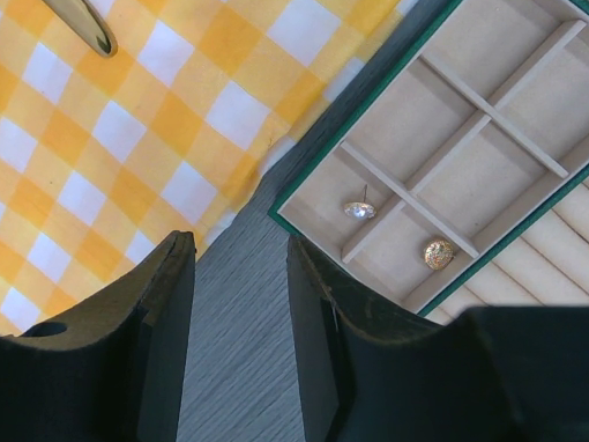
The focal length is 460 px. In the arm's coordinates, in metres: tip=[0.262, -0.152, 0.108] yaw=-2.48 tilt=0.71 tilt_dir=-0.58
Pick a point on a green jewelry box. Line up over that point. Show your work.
Green jewelry box: pixel (493, 117)
Spot straight below the gripper: (280, 193)
Error right in the image ≈ 0.089 m
Error up in the image ≈ 0.038 m
Image right, in the arm's axes = (cos(yaw), sin(yaw)) = (cos(-2.48), sin(-2.48)) = (-0.789, -0.614)
Image up, in the arm's axes = (-sin(yaw), cos(yaw)) = (0.614, -0.789)
Move = error right * image right + error up * image up = 0.089 * (-0.789, -0.614) + 0.038 * (0.614, -0.789) = (-0.047, -0.085) m
Goal = tip + move = (0.262, -0.152) + (-0.047, -0.085) = (0.215, -0.237) m
Length of the move = sqrt((-0.047)^2 + (-0.085)^2) = 0.097 m
Lined up before moving (within 0.02 m)? 0.097 >= 0.02, so no
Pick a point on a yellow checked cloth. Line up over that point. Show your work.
Yellow checked cloth: pixel (244, 13)
Spot straight below the gripper: (280, 193)
Error right in the image ≈ -0.021 m
Error up in the image ≈ 0.084 m
Image right, in the arm's axes = (cos(yaw), sin(yaw)) = (cos(-2.48), sin(-2.48)) = (-0.789, -0.614)
Image up, in the arm's axes = (-sin(yaw), cos(yaw)) = (0.614, -0.789)
Move = error right * image right + error up * image up = -0.021 * (-0.789, -0.614) + 0.084 * (0.614, -0.789) = (0.068, -0.053) m
Goal = tip + move = (0.262, -0.152) + (0.068, -0.053) = (0.330, -0.205) m
Length of the move = sqrt(0.068^2 + (-0.053)^2) = 0.086 m
Lined up before moving (within 0.02 m)? 0.086 >= 0.02, so no
